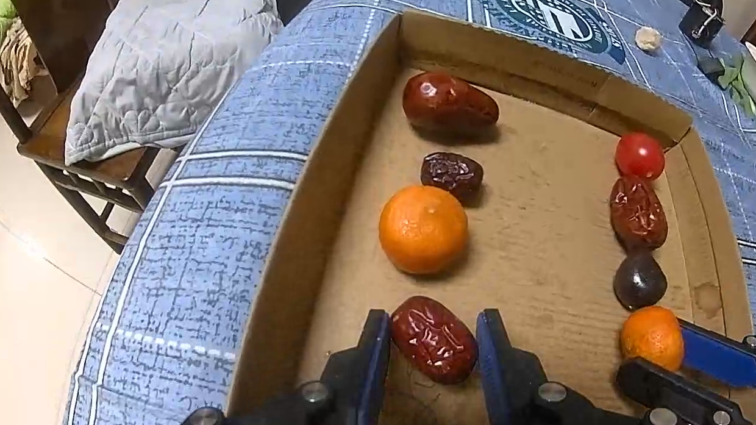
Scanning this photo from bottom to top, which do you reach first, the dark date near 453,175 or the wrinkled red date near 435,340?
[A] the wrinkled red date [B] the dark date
[A]
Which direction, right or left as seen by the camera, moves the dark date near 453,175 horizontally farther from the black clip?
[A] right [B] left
[B]
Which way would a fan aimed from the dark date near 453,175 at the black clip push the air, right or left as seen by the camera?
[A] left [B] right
[B]
